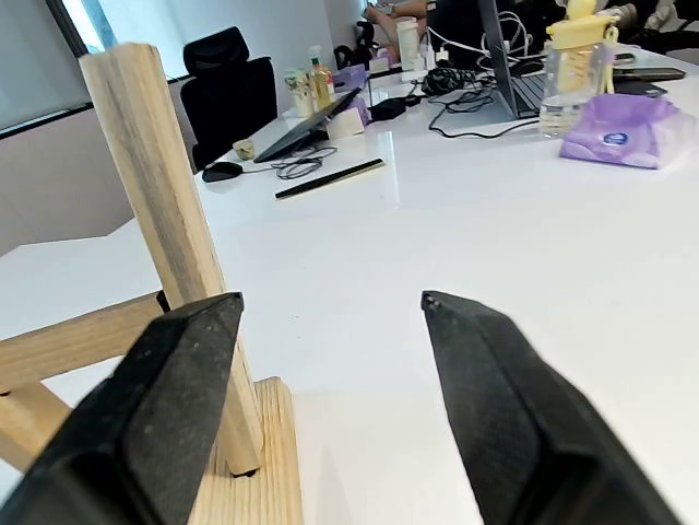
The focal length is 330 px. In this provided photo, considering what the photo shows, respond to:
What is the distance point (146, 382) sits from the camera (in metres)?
0.058

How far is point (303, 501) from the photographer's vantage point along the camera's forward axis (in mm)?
192

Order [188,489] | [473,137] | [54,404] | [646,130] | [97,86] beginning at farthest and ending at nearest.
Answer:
[473,137]
[646,130]
[54,404]
[97,86]
[188,489]

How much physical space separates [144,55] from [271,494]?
0.667 feet

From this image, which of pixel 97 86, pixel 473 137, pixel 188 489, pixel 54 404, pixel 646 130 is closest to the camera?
pixel 188 489

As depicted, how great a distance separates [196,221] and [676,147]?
0.555 metres

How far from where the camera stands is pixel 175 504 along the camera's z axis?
0.064 meters

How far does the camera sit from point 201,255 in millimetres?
125

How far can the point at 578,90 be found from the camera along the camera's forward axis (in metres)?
0.473

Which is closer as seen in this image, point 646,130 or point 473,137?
point 646,130

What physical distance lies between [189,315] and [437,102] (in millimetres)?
951

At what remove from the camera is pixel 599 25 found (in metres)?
0.434

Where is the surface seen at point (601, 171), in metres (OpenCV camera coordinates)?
(0.327, -0.139, 0.420)

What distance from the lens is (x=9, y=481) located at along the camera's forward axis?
242mm

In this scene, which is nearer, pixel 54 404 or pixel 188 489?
pixel 188 489

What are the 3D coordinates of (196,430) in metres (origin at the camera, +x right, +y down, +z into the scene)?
(-0.032, 0.032, 0.071)

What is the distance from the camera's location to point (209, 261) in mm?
129

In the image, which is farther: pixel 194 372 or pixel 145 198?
pixel 145 198

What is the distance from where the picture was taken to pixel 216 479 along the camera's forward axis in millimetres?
193

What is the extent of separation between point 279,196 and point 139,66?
499mm

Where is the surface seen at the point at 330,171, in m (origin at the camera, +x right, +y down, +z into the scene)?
(-0.026, -0.212, 0.638)

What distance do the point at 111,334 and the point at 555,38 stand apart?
61.8cm

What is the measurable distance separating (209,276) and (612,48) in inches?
24.70
